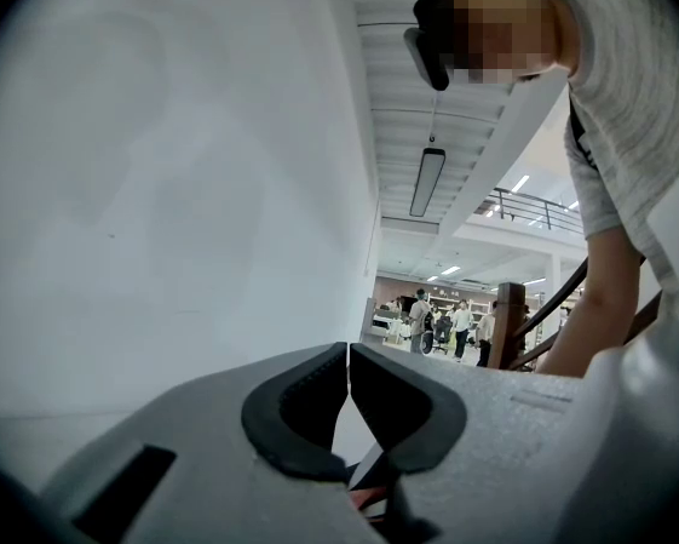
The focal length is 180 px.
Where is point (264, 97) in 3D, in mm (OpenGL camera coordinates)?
(-168, 370, -279)

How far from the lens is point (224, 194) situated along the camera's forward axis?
0.287 m

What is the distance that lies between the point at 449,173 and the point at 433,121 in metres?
0.755

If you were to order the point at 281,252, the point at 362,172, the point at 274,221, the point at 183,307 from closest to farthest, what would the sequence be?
the point at 183,307
the point at 274,221
the point at 281,252
the point at 362,172

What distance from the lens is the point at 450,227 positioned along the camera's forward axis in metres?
2.722

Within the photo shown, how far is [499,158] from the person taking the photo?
111.7cm

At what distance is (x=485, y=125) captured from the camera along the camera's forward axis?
988mm

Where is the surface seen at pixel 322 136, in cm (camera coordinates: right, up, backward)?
(-6.8, 50.3, -57.5)

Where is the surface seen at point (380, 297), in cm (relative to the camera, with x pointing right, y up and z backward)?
(139.7, -88.0, -613.3)

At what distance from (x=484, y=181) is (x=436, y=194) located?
0.765 metres

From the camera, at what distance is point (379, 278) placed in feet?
20.597

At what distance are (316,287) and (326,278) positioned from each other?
123mm

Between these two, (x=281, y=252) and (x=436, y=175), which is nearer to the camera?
(x=281, y=252)

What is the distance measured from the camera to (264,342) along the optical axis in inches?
19.60

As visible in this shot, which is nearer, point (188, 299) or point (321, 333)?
point (188, 299)

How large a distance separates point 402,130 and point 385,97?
0.372 meters

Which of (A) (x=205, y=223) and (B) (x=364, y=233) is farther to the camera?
(B) (x=364, y=233)

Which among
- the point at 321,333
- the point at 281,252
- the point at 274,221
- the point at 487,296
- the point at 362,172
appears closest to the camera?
the point at 274,221

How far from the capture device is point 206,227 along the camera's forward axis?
0.889 feet

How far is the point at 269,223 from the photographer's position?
1.411 feet

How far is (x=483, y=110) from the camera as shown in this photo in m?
0.875

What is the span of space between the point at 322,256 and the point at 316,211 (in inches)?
8.85

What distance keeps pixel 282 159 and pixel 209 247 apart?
0.288 meters
